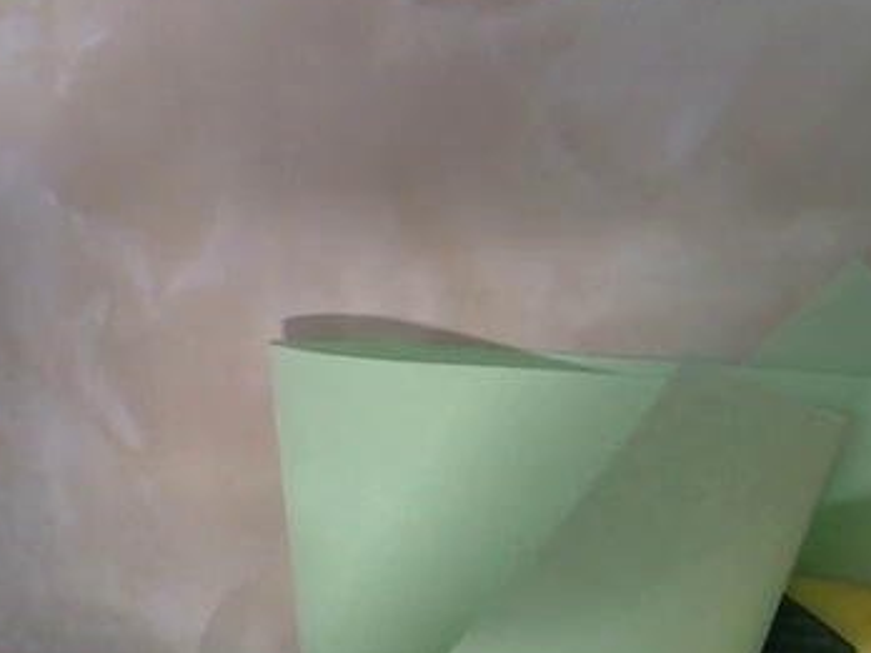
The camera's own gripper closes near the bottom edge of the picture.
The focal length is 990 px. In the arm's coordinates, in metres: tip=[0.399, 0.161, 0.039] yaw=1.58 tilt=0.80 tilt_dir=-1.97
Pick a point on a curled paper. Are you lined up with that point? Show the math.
Curled paper: at (521, 521)
Where the gripper would land, going straight down: (495, 532)
Error right in the image ≈ 0.004 m
Error up in the image ≈ 0.002 m
Image right, in the arm's axes = (cos(yaw), sin(yaw)) = (cos(1.58), sin(1.58)) = (-0.009, 1.000)
Image up, in the arm's axes = (-sin(yaw), cos(yaw)) = (-1.000, -0.009)
Move = error right · image right + error up · image up = 0.004 · (-0.009, 1.000) + 0.002 · (-1.000, -0.009) = (-0.002, 0.004) m
Goal = tip + move = (0.399, 0.161) + (-0.002, 0.004) = (0.397, 0.165) m
Distance to move = √((-0.002)² + 0.004²) = 0.004 m
Lined up (within 0.02 m)? 0.004 < 0.02, so yes
